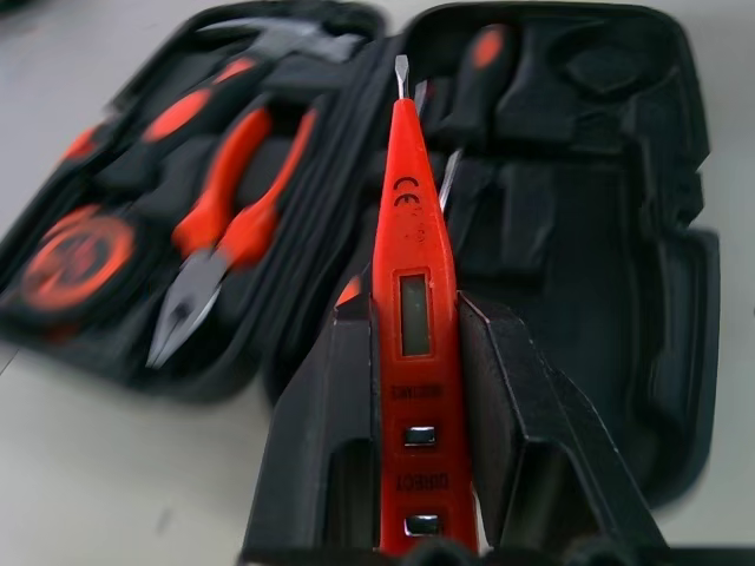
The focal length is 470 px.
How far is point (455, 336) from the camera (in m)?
0.086
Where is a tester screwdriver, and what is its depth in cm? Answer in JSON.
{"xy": [412, 320], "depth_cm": 8.7}
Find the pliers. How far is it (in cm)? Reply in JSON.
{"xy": [214, 252], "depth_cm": 19.4}
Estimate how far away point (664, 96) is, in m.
0.203
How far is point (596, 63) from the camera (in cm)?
23.1
